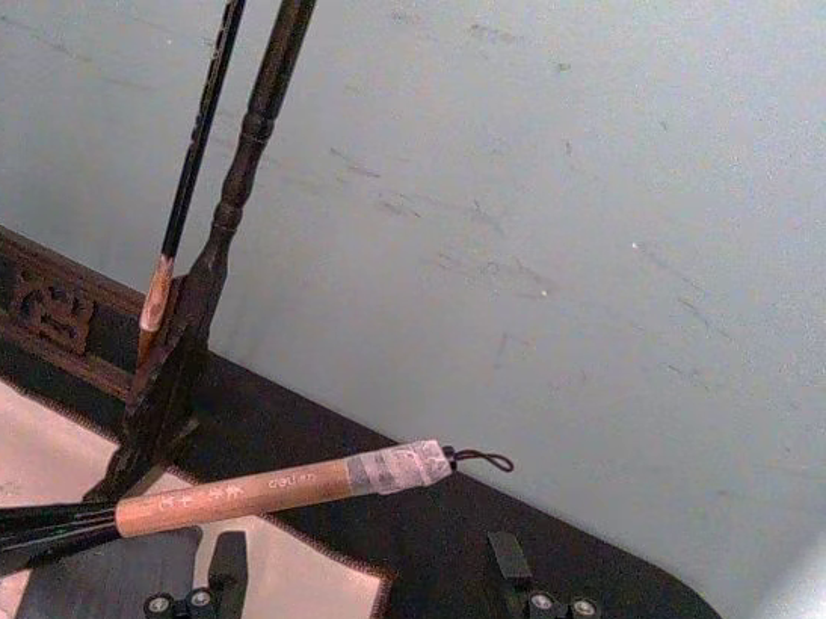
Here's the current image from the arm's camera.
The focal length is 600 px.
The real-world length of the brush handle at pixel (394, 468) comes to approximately 11.4 cm.
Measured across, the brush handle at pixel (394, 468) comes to 1.2 cm.
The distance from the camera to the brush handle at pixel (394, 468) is 19.7 cm.
